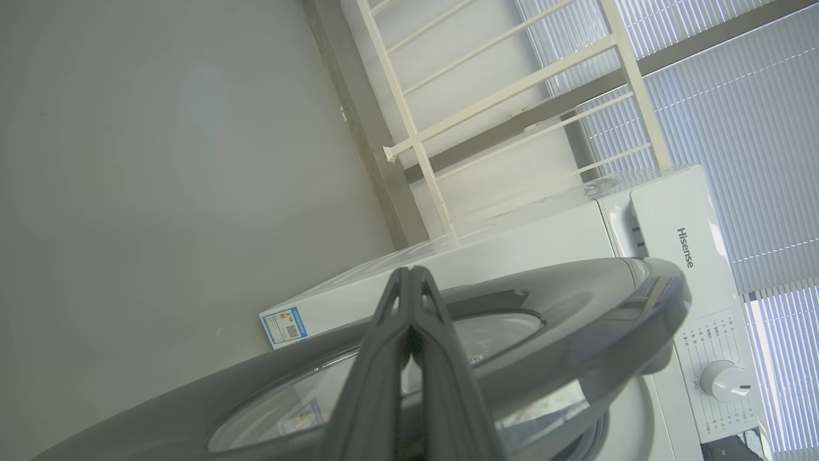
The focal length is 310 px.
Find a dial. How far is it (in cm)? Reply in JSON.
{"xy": [723, 378], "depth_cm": 38.3}
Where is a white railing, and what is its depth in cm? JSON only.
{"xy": [615, 40], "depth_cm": 80.1}
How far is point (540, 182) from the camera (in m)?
1.023
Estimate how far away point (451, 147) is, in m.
1.085
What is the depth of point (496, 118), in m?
1.021
